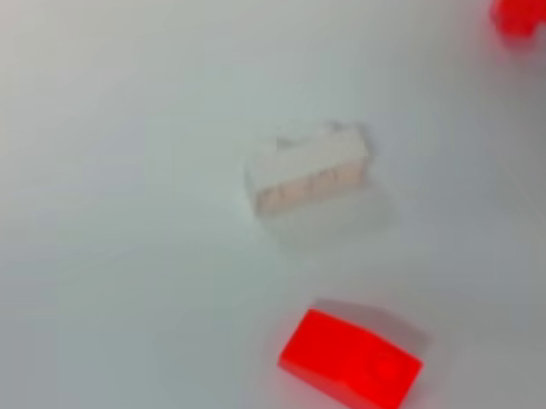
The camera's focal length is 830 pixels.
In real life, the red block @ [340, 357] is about 3.1 cm long.
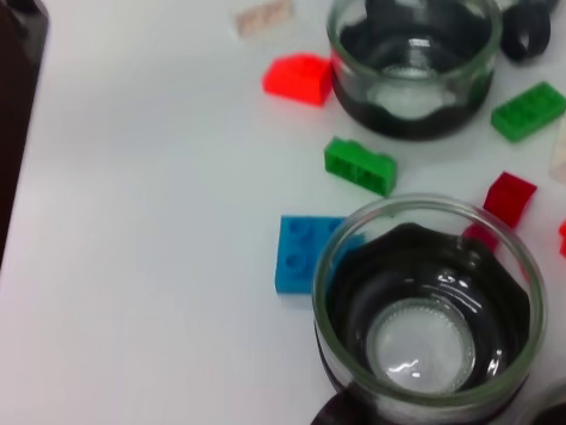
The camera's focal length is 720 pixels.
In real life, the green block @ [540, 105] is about 3.5 cm long.
